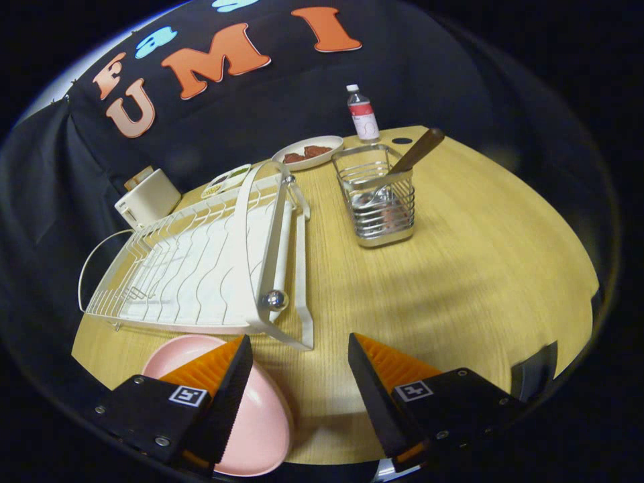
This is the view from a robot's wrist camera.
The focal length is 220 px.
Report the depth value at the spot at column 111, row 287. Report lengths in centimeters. Somewhere near 38.5 cm.
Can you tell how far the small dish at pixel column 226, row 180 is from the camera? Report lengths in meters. 0.585 m from the camera.
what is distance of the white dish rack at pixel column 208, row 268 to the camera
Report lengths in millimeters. The depth is 300 mm.
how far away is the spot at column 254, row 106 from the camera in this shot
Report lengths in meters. 0.578 m, roughly.
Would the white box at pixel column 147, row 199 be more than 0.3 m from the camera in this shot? Yes
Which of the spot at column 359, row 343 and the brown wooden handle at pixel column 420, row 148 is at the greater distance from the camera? The brown wooden handle at pixel column 420, row 148, by depth.
